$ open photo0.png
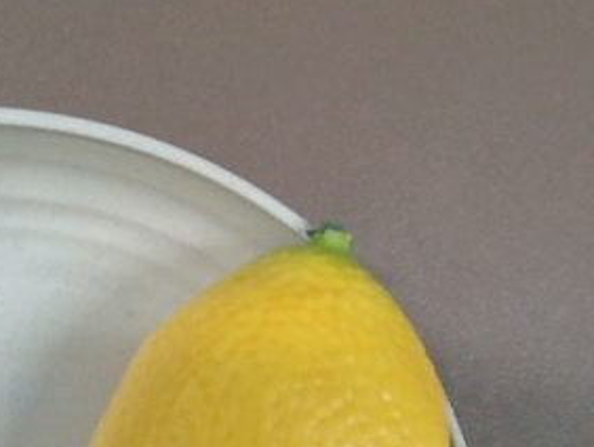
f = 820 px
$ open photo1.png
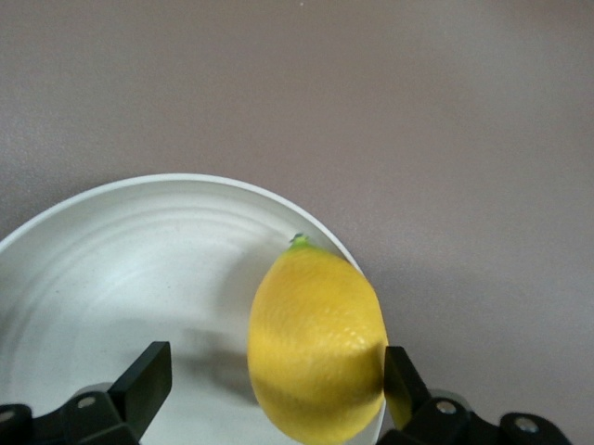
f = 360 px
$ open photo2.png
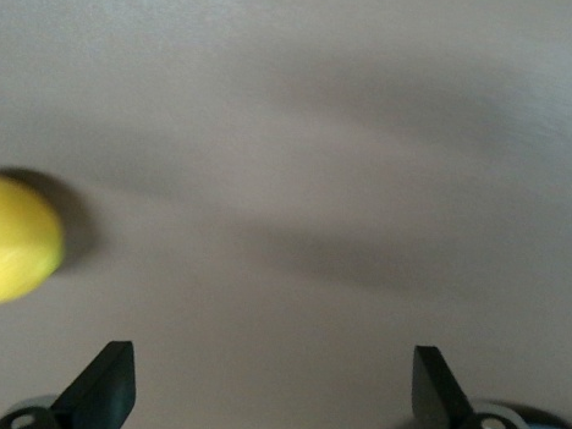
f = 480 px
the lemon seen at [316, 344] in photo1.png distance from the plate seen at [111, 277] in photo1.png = 10 cm
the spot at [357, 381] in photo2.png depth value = 32 cm
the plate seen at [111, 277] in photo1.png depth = 16 cm
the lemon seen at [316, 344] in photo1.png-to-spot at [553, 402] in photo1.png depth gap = 11 cm
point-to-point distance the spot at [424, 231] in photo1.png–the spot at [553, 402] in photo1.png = 16 cm
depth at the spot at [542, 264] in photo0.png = 20 cm
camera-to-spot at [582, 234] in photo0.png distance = 20 cm
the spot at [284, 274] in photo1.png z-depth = 15 cm
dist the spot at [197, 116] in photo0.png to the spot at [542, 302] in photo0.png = 9 cm
